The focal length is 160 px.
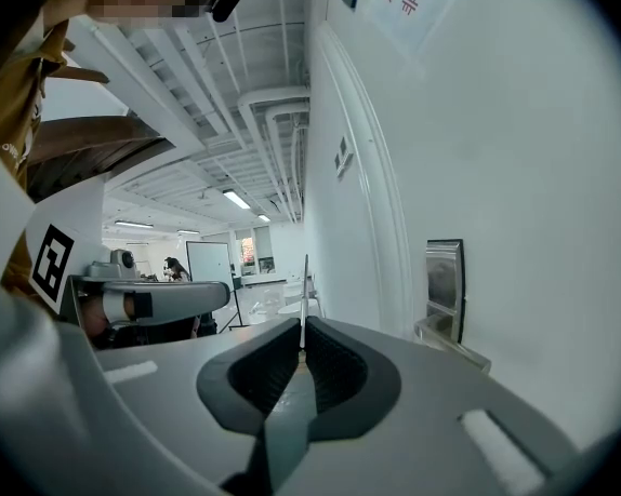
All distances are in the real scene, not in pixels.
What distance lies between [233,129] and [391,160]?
1.406 m

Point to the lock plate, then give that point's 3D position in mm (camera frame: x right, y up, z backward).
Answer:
(445, 276), at (205, -44, -209)

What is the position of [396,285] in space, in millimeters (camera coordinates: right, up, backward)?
(201, -89, -355)

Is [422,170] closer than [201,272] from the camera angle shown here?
Yes

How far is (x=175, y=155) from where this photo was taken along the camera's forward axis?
1264 millimetres

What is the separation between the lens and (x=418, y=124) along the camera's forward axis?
199 mm

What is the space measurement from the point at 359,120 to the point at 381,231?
0.303 metres

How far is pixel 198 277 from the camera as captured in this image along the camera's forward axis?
173.2 cm

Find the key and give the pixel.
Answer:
[303,292]

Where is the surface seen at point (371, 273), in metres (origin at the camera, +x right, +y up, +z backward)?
(0.199, -0.085, -0.514)

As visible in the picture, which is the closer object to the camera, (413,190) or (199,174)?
(413,190)

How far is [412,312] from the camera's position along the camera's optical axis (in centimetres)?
30.7

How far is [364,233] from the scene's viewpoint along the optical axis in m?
0.533

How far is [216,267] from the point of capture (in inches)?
87.48

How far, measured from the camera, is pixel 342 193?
694mm

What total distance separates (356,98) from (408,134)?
0.237 m

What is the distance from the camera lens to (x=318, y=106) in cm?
74.7

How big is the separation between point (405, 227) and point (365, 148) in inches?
9.05

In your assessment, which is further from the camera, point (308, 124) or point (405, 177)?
point (308, 124)
